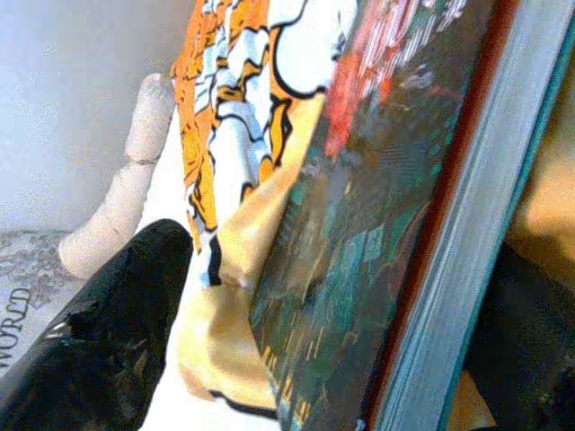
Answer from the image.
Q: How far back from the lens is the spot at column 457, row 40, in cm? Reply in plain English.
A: The depth of the spot at column 457, row 40 is 7.6 cm.
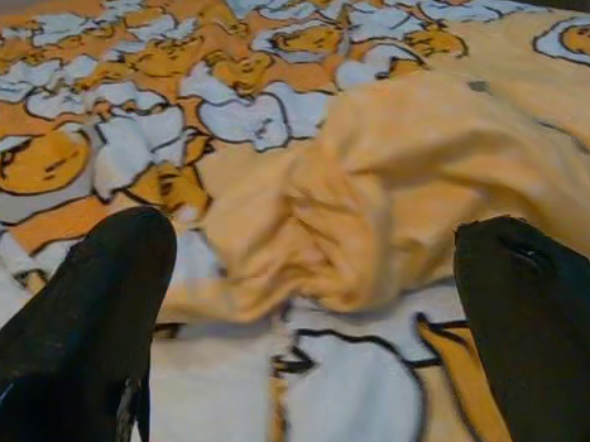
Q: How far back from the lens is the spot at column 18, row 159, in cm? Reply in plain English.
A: The depth of the spot at column 18, row 159 is 53.5 cm.
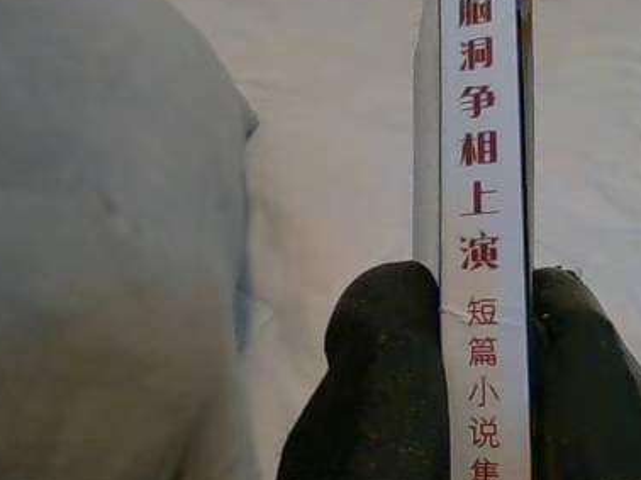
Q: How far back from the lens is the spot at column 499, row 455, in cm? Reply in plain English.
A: The depth of the spot at column 499, row 455 is 6.8 cm.
